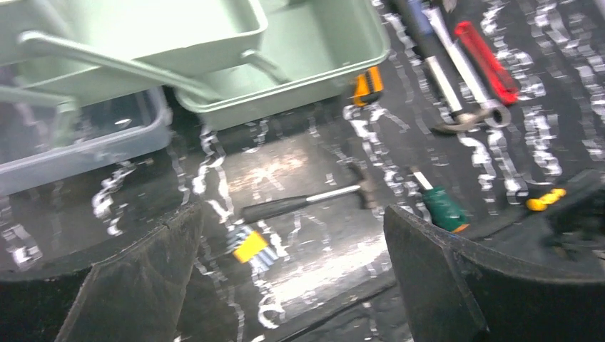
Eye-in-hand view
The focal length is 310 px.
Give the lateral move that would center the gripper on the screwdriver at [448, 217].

The sideways correction needed to align the end effector with the screwdriver at [448, 217] is 190mm right.

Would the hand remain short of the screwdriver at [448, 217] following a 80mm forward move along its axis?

Yes.

